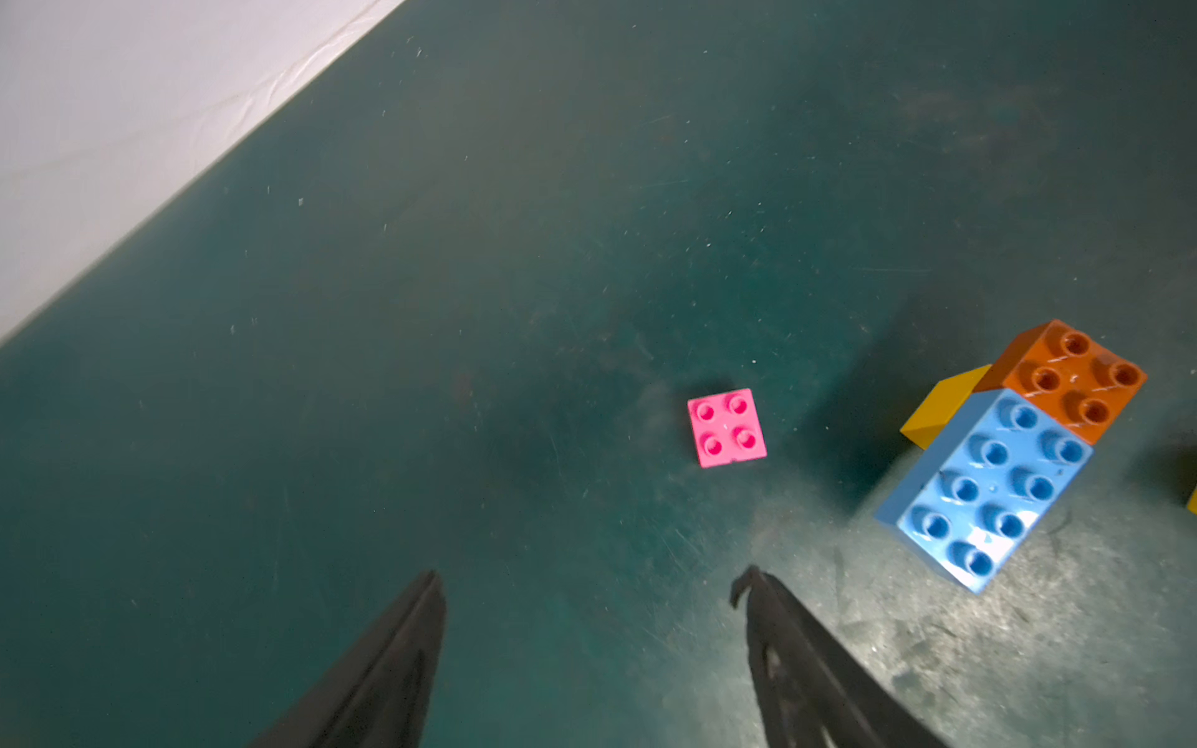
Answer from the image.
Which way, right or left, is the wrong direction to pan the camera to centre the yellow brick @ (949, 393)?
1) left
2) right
1
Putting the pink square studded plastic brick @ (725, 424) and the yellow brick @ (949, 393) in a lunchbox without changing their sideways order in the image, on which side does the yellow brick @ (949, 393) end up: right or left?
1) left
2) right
2
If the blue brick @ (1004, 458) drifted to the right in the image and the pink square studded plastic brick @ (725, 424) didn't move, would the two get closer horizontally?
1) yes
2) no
2
